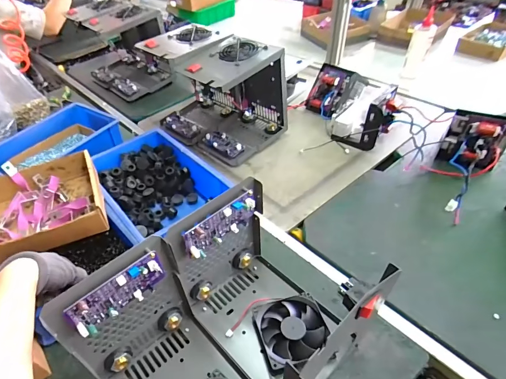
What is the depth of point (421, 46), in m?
0.892
